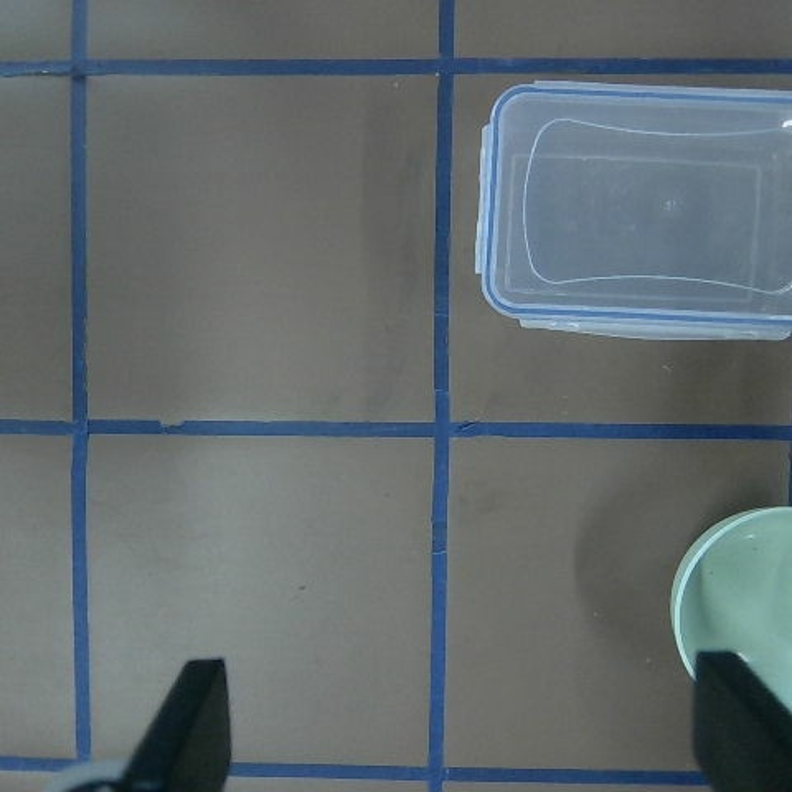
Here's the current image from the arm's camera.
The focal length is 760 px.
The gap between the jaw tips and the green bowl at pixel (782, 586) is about 43 cm.
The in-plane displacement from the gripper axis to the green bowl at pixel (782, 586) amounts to 24 cm right and 10 cm down.
